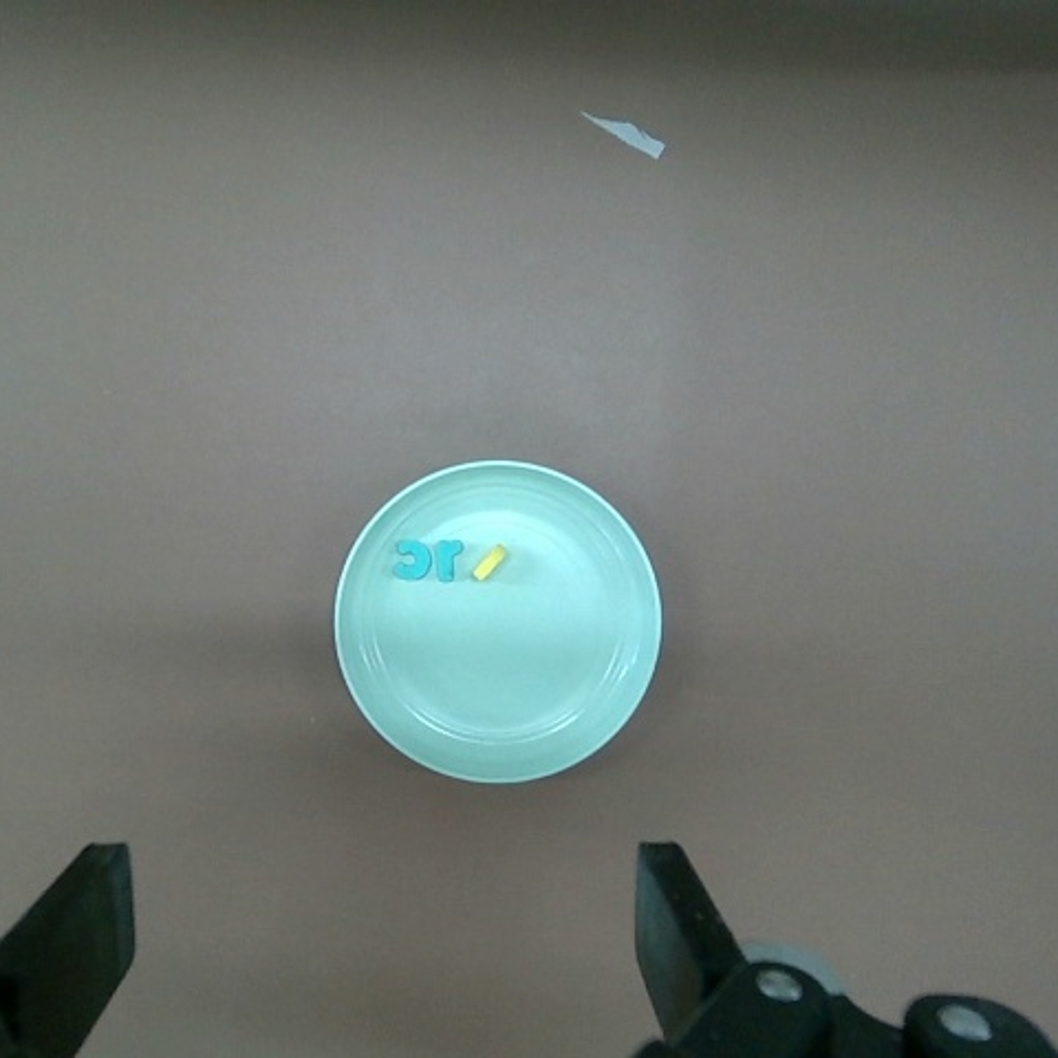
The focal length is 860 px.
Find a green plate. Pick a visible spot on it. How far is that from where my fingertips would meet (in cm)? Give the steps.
Where the fingertips would meet: pixel (387, 861), depth ≈ 16.4 cm
Green plate: pixel (501, 673), depth ≈ 53.8 cm
Forward = object depth − fingertip depth = 53.8 − 16.4 = 37.4 cm
Right of the fingertips ≈ 4.8 cm
Down from the fingertips ≈ 2.3 cm
Total distance = √(forward² + right² + down²) = √(37.4² + 4.8² + 2.3²) = 37.8 cm
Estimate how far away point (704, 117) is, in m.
0.52
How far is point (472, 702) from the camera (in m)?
0.54
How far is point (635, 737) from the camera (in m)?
0.55
